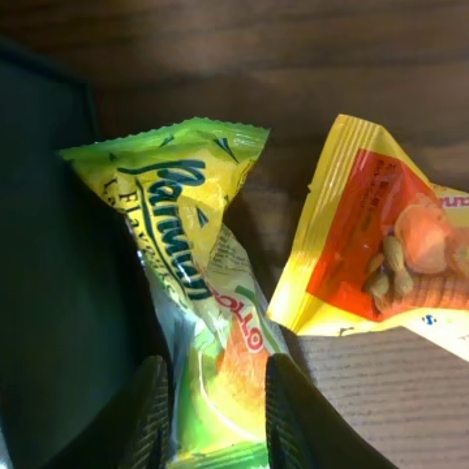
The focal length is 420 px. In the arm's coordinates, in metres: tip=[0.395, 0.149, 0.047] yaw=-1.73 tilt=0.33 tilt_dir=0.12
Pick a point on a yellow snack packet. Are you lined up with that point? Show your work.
Yellow snack packet: pixel (425, 258)
Going straight down, the gripper lands at: (220, 341)
Offset right in the picture ≈ 0.057 m
Offset up in the picture ≈ 0.025 m
Picture right, in the arm's axes = (cos(yaw), sin(yaw)) = (cos(-1.73), sin(-1.73)) = (-0.159, -0.987)
Picture up, in the arm's axes = (-sin(yaw), cos(yaw)) = (0.987, -0.159)
Move = offset right × picture right + offset up × picture up = 0.057 × (-0.159, -0.987) + 0.025 × (0.987, -0.159) = (0.016, -0.060) m
Goal = tip + move = (0.395, 0.149) + (0.016, -0.060) = (0.411, 0.089) m
Distance to move = √(0.016² + (-0.060)²) = 0.062 m
Lined up (within 0.02 m)? 0.062 ≥ 0.02, so no
